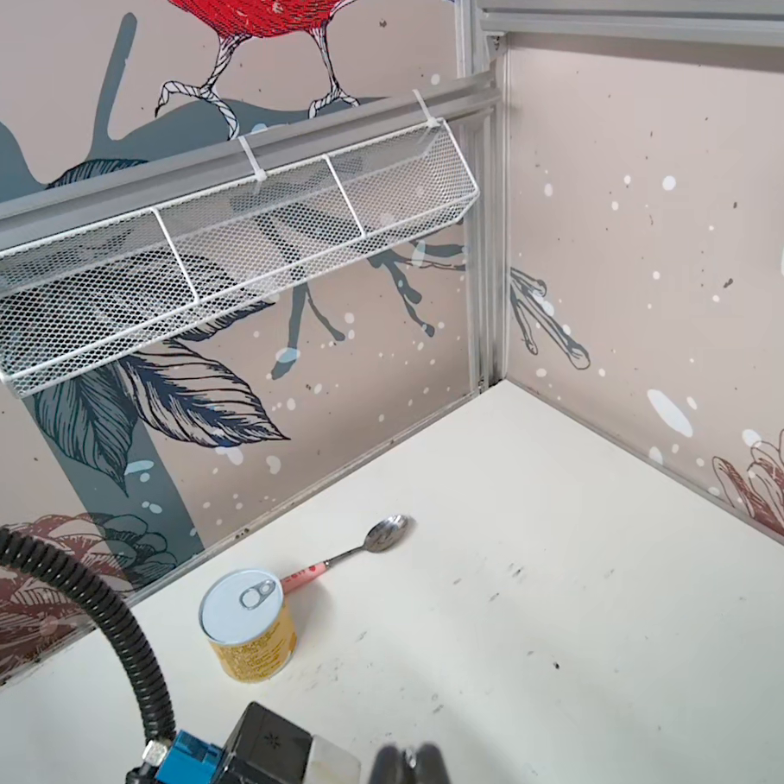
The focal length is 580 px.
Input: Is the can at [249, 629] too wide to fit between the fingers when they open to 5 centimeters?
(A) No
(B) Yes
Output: (B)
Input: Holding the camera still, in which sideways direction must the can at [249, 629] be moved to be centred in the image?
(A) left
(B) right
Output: (B)
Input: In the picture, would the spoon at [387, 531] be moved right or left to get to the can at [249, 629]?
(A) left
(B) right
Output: (A)
